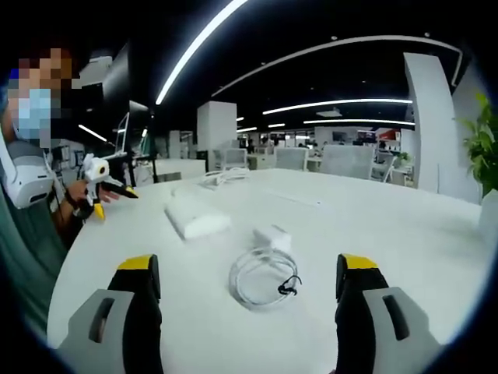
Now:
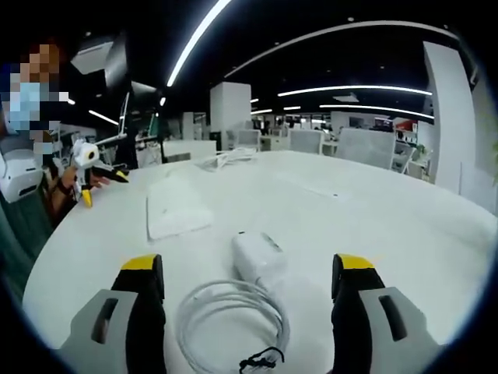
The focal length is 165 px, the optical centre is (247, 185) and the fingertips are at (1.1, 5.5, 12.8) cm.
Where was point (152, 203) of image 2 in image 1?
[176, 213]
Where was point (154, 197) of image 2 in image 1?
[176, 208]
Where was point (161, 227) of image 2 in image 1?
[194, 229]
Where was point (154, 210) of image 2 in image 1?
[183, 217]
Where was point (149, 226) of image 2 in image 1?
[182, 229]
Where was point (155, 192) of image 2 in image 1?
[174, 204]
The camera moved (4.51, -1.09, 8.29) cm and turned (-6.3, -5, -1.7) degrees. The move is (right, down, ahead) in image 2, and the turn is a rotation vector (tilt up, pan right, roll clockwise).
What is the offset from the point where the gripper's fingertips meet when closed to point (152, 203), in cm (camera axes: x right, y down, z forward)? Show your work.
Match in image 1: (176, 213)
Lens distortion: too large to triangulate
Depth by eye ≈ 23.9 cm
Right of the camera ≈ -15.8 cm
Down from the camera ≈ 3.0 cm
From the fingertips = (right, down, depth) − fingertips = (-15.8, 3.0, 23.9) − (1.1, 5.5, 12.8) = (-16.9, -2.5, 11.1) cm
Is that point where the fingertips would close? no
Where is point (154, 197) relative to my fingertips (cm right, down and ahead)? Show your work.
Match in image 1: (176, 208)
Lens distortion: too large to triangulate
Depth by eye ≈ 26.1 cm
Right of the camera ≈ -16.7 cm
Down from the camera ≈ 2.1 cm
From the fingertips = (right, down, depth) − fingertips = (-16.7, 2.1, 26.1) − (1.1, 5.5, 12.8) = (-17.8, -3.4, 13.3) cm
Is that point where the fingertips would close? no
